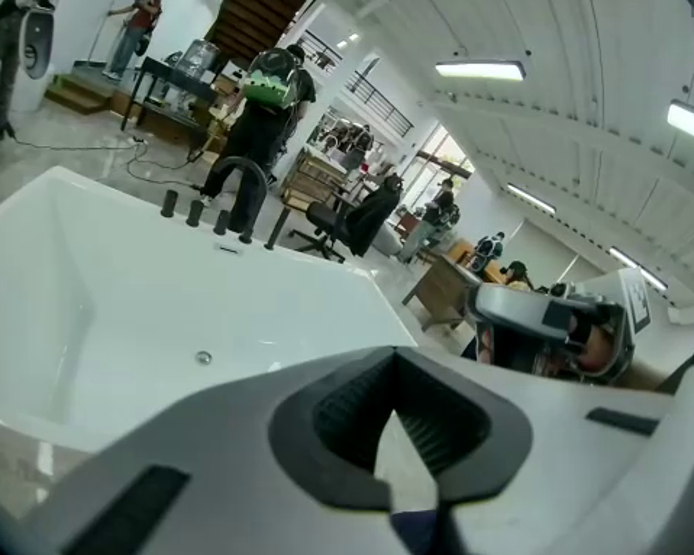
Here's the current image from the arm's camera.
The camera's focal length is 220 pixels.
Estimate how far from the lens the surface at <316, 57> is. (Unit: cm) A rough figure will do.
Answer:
It's about 328 cm away.
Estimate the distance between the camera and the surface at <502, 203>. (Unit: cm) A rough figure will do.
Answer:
It's roughly 269 cm from the lens.
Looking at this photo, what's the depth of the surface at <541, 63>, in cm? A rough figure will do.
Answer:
57 cm, roughly.
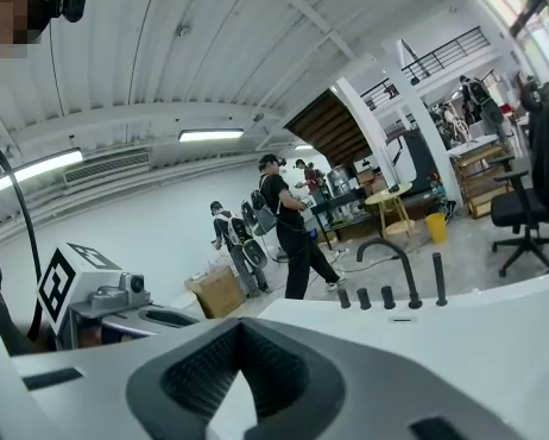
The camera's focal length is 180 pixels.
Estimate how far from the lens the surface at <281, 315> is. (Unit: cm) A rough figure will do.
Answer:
It's about 64 cm away.
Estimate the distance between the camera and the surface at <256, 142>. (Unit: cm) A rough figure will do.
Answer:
It's roughly 273 cm from the lens.
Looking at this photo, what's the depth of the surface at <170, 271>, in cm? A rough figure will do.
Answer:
183 cm, roughly.
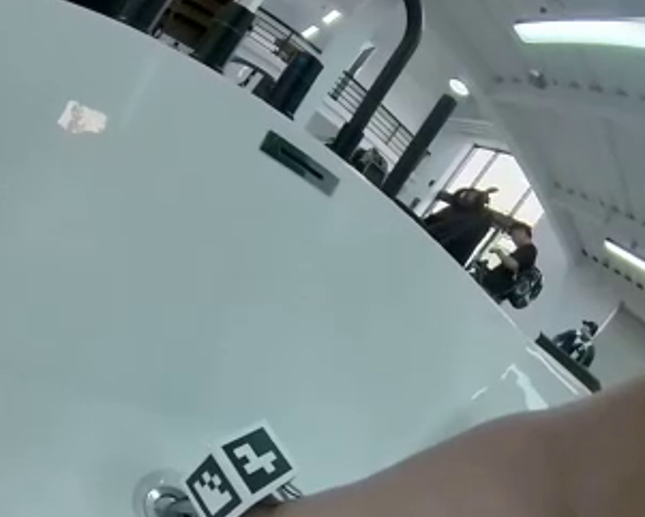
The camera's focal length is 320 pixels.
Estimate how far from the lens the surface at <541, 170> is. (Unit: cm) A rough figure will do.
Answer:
It's about 275 cm away.
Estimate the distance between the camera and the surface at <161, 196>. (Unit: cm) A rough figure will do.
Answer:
It's roughly 24 cm from the lens.
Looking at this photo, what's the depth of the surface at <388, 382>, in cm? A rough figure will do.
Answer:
39 cm, roughly.
